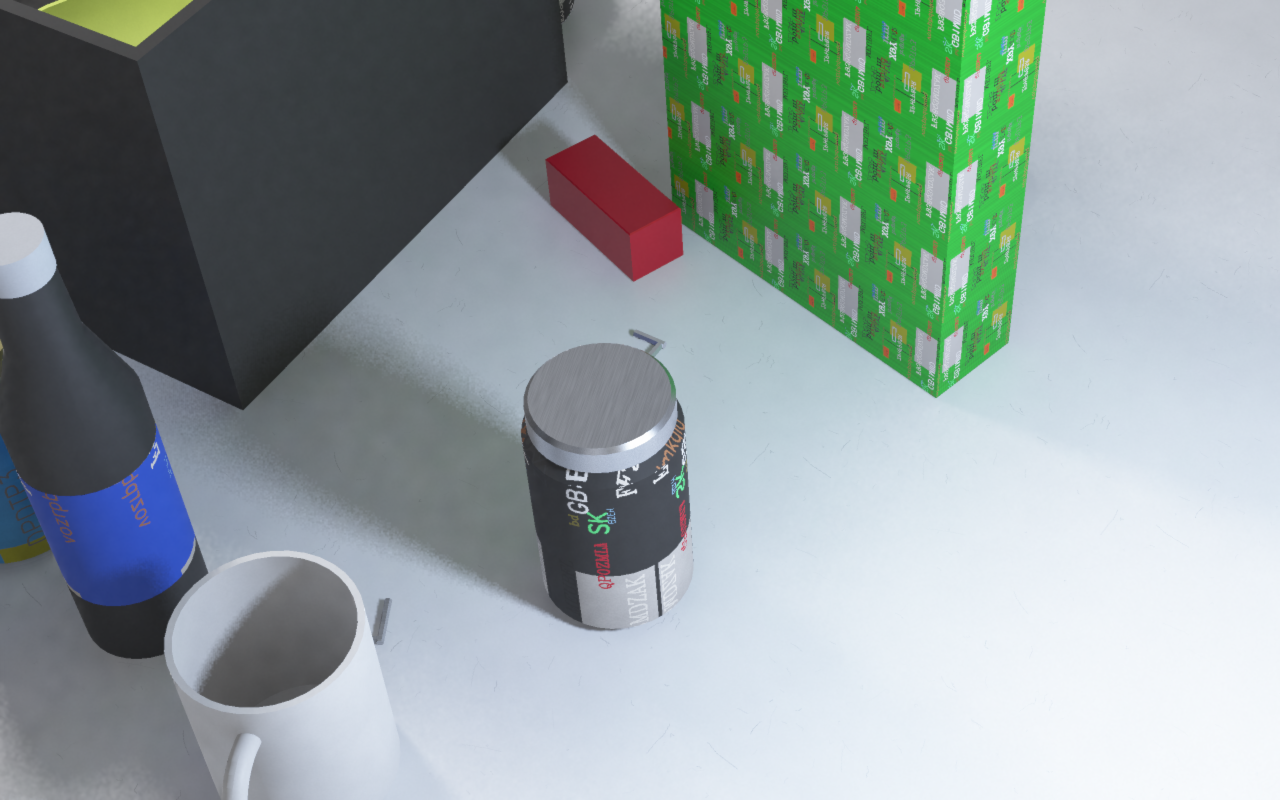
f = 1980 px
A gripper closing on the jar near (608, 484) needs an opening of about 2.7 in.
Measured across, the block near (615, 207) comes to 1.8 in.
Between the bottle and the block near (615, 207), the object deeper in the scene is the block.
